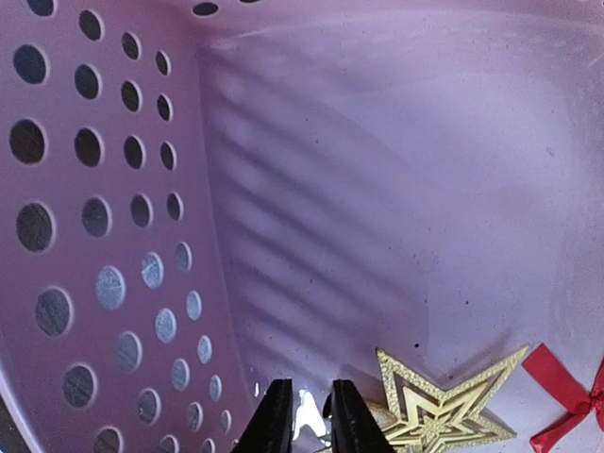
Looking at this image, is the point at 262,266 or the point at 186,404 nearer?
the point at 186,404

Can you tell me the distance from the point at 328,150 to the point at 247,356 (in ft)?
0.25

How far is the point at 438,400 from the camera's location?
4.20 inches

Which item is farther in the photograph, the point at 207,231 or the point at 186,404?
the point at 207,231

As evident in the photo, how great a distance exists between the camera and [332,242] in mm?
104

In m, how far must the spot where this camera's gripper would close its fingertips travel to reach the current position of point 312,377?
0.02

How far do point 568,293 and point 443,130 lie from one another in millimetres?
83

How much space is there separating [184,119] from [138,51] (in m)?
0.03

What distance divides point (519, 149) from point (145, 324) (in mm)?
127

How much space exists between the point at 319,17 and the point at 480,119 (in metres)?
0.07

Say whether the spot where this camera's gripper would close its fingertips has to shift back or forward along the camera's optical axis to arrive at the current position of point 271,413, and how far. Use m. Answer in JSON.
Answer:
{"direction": "back", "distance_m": 0.021}

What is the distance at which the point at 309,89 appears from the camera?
0.325ft

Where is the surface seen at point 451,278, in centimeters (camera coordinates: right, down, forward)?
(4.9, 1.9, 10.1)

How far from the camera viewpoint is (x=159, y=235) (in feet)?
0.26

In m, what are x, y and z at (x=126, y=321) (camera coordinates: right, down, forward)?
(-0.042, 0.023, 0.065)

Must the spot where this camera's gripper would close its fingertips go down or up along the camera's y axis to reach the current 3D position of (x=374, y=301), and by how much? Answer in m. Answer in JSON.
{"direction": "up", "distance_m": 0.028}

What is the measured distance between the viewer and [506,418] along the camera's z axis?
0.341 feet

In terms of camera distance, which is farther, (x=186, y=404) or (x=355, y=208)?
(x=355, y=208)

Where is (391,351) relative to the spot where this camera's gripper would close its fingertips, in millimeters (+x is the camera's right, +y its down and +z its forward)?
(29, -9, 14)

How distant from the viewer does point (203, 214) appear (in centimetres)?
9.7

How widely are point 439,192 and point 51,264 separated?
4.20 inches

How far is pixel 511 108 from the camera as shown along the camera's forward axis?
0.299ft

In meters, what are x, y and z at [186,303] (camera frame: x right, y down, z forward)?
(-0.035, 0.023, 0.086)

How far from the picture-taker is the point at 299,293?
108mm

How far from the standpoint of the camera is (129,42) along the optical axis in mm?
67
